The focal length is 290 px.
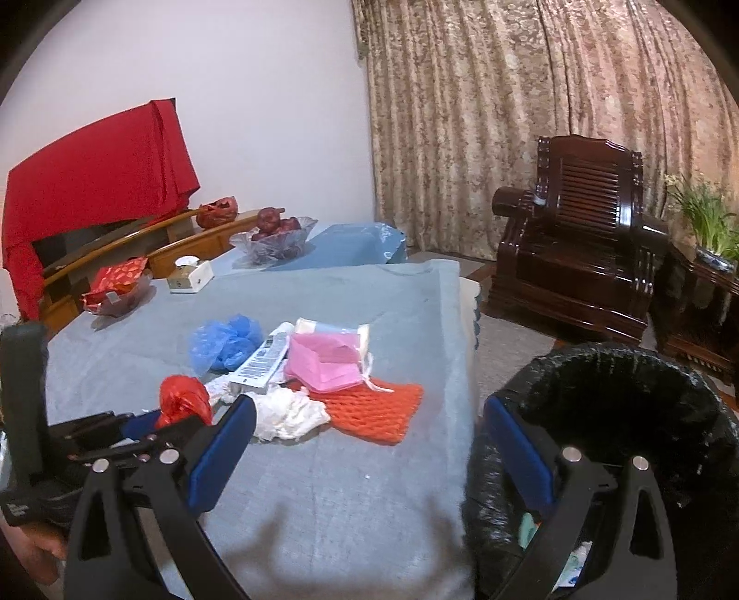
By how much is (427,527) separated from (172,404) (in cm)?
19.4

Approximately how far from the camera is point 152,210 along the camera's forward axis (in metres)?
1.018

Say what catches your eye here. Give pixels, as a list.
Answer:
- black-lined bin (623, 415)

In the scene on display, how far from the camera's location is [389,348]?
0.343 metres

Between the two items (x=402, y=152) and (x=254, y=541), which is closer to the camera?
(x=254, y=541)

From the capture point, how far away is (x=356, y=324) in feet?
1.308

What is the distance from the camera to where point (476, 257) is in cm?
214.2

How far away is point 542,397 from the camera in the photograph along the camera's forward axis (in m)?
0.233

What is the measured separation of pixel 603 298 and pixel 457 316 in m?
0.992

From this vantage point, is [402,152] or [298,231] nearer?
[298,231]

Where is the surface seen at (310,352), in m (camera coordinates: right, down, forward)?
(-0.054, 0.035, 0.256)

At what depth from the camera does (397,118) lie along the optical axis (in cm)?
203.6

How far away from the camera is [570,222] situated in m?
1.281

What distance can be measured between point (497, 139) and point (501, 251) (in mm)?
1106

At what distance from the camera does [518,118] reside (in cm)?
138.1

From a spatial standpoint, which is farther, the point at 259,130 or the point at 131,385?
the point at 259,130

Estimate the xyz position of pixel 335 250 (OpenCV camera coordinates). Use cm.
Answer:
(-9.6, -18.1, 78.7)
